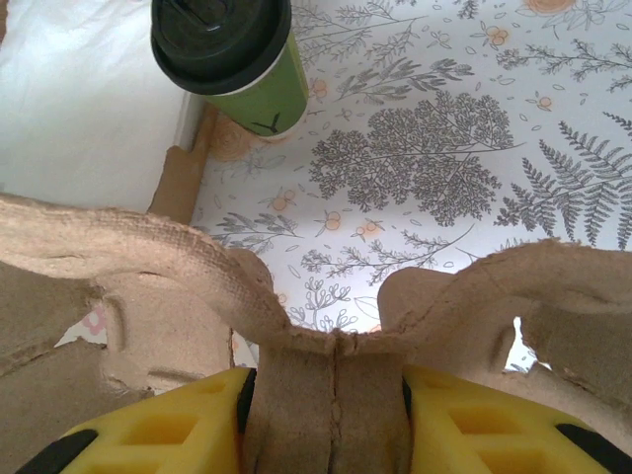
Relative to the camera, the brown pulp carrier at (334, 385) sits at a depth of 72 millimetres.
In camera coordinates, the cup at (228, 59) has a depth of 211 millimetres.
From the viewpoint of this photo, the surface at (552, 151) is 279 millimetres away.
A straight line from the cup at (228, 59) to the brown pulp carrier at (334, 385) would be 195 millimetres long.
